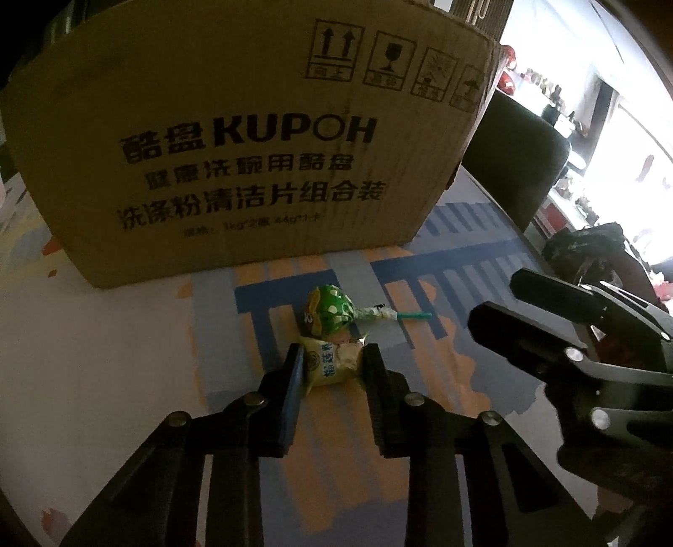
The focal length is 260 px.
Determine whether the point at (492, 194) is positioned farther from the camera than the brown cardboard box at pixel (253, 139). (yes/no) Yes.
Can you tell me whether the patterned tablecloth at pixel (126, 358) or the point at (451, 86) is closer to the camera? The nearer one is the point at (451, 86).
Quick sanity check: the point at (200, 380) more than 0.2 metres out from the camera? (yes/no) No.
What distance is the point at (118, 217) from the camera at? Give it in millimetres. Close to 88 millimetres.
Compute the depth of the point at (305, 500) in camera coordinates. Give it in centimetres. That's 9.0 centimetres.
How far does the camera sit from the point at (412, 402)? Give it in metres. Its depth is about 0.076 metres.
